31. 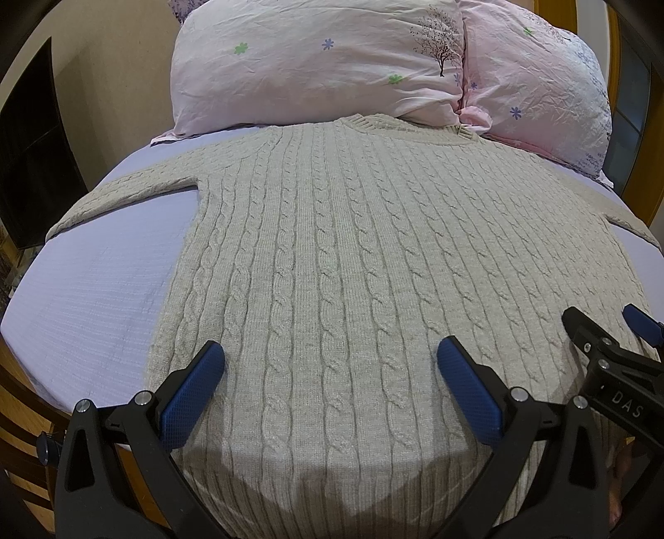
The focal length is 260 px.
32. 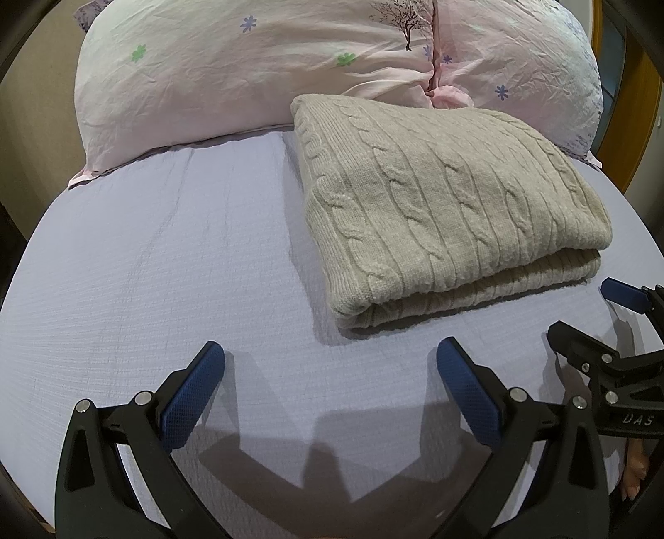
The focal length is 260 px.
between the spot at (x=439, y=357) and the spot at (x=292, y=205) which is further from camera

the spot at (x=292, y=205)

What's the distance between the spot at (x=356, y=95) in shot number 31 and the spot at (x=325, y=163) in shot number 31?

6.7 inches

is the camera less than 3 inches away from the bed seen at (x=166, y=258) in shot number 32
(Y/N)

N

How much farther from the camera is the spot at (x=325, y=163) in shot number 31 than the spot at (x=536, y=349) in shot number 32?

5.0 inches

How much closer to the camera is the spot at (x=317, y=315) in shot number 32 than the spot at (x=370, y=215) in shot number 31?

2.1 inches

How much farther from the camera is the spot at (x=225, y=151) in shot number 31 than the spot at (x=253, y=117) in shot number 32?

2.0 inches

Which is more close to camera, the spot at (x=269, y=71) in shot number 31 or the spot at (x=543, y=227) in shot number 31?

the spot at (x=543, y=227) in shot number 31

